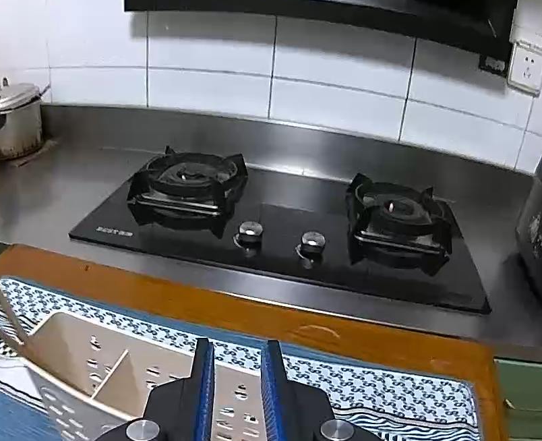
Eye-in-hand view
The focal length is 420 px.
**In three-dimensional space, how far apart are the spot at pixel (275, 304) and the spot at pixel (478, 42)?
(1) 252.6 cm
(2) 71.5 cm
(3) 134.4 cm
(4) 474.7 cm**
(2)

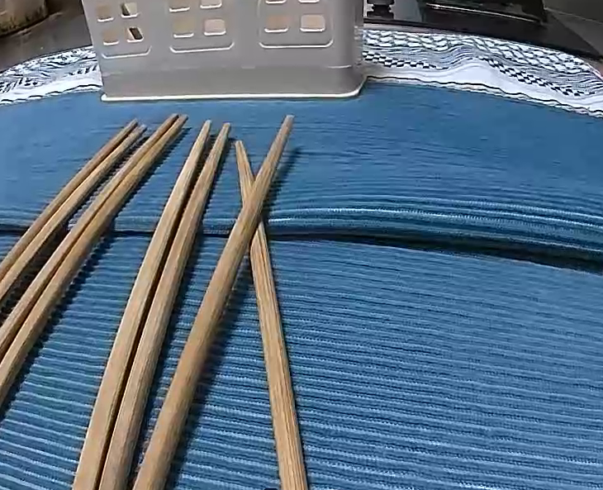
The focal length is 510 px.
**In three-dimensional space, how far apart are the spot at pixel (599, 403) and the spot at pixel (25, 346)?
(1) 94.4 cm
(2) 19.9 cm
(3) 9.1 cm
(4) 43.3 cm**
(2)

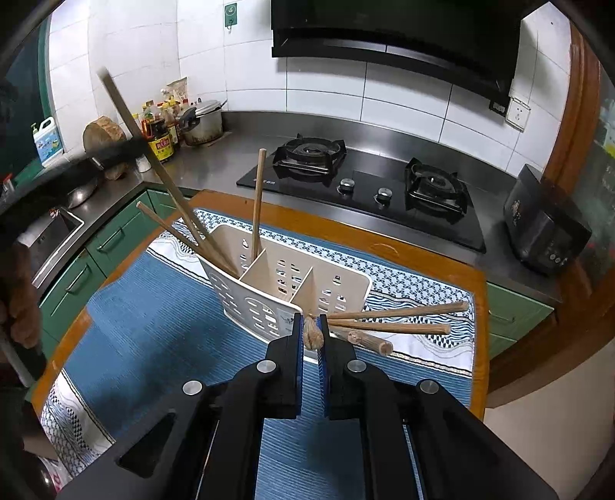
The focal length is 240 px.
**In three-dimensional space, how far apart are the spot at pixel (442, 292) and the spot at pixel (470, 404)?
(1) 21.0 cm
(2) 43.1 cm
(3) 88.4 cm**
(1)

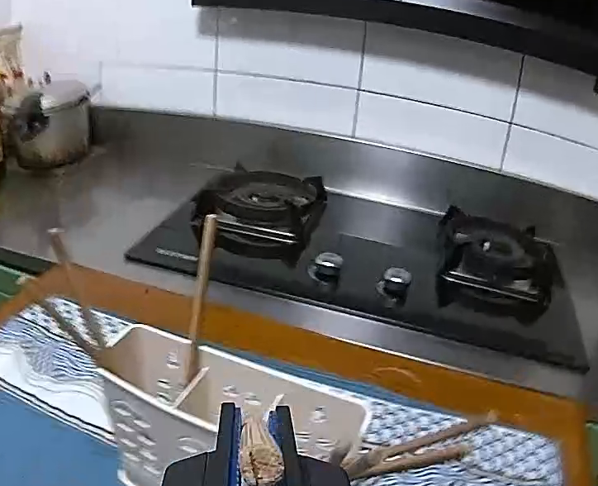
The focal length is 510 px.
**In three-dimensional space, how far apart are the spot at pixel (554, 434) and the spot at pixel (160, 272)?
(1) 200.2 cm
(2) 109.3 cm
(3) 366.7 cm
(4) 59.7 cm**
(4)

